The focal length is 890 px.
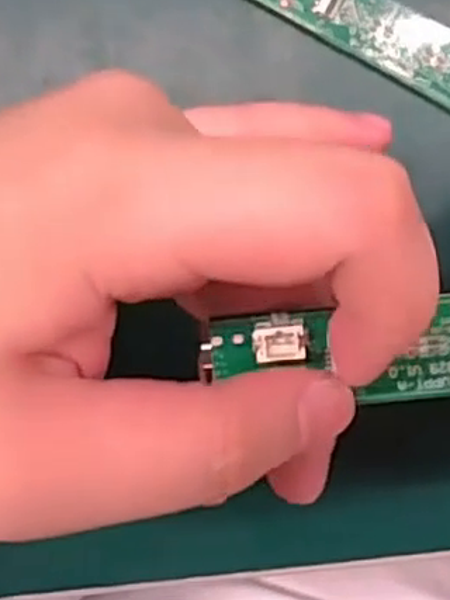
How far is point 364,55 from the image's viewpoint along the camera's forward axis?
22.1 centimetres

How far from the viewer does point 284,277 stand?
123mm

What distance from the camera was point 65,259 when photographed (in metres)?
0.12

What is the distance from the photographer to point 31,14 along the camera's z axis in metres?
0.23

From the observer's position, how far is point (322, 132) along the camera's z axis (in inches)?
7.33

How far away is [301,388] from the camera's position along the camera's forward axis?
145mm

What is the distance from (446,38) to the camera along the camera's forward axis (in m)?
0.22

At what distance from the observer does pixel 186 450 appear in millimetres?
132
